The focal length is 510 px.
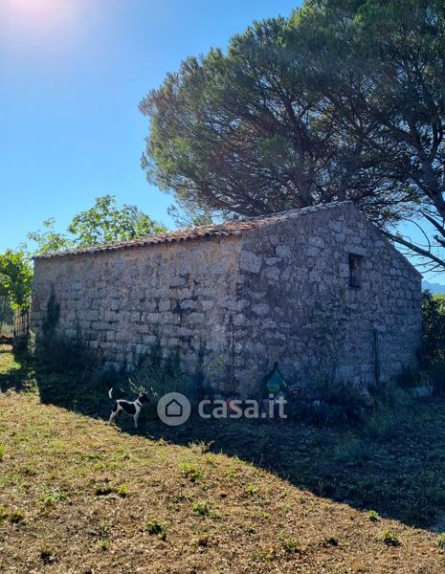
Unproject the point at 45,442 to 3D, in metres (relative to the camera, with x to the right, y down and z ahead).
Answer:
(-2.08, 1.83, 5.99)

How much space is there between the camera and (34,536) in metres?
3.65

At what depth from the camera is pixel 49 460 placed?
17.4 ft

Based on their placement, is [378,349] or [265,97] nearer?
[378,349]

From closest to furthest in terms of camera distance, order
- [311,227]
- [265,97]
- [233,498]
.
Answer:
[233,498] < [311,227] < [265,97]

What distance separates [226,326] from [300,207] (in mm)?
8030

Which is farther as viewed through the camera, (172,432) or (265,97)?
(265,97)

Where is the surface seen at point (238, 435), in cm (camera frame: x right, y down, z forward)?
(21, 189, 646)

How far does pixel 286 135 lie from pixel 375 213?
12.0 ft

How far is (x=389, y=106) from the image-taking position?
13148mm

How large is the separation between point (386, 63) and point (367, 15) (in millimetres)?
1212

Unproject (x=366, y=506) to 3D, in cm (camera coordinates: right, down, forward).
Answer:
(129, 198, 459)

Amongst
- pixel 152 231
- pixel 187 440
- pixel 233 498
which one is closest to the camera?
pixel 233 498

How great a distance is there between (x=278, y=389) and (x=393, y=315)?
4.45m

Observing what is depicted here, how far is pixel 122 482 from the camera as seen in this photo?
4758mm

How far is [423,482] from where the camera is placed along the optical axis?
5195 millimetres

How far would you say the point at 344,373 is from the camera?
9430 millimetres

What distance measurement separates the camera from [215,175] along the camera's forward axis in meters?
15.6

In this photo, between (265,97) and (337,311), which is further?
(265,97)

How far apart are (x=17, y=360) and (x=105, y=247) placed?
3.79m

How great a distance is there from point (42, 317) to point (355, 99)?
9827 millimetres

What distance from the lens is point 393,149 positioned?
14.1 meters

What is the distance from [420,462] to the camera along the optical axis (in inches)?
232
